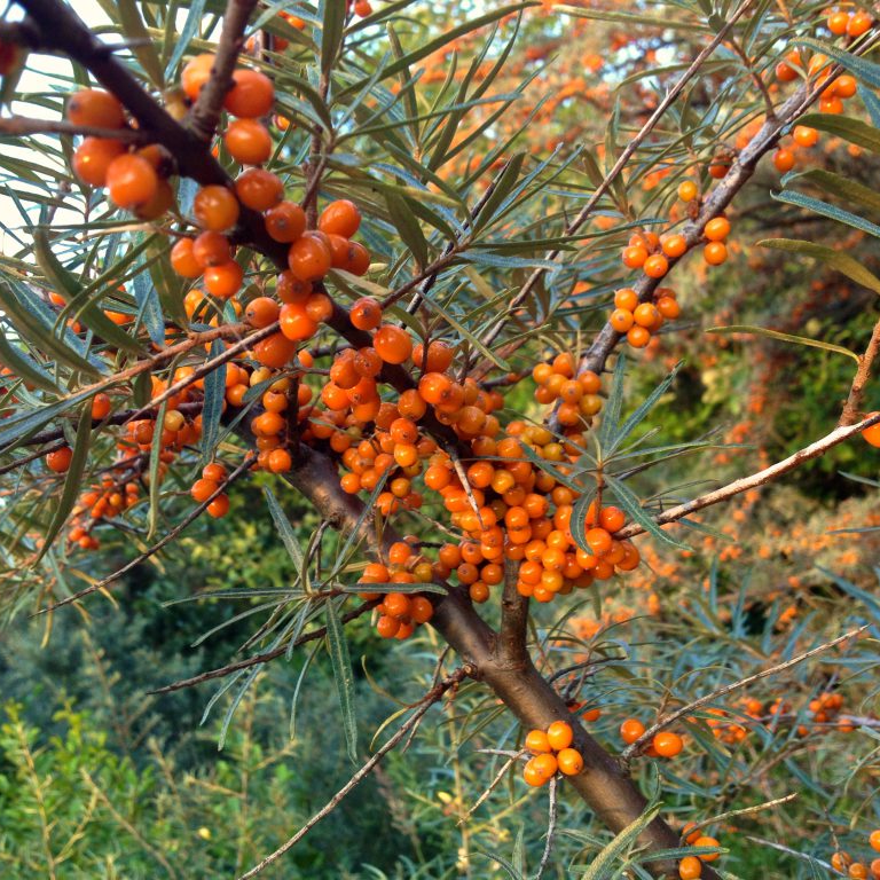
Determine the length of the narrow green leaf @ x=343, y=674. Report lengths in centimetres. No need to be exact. Roughly 4 cm
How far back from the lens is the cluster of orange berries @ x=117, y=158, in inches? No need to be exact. Roughly 6 in
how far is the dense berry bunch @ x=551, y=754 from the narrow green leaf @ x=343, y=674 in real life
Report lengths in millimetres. Roughly 73 mm
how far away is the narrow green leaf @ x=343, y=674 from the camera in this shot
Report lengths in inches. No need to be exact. Roughly 10 in
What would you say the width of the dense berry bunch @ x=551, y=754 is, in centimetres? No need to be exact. Roughly 2 cm
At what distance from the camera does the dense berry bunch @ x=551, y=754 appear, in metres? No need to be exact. Roughly 0.28 m
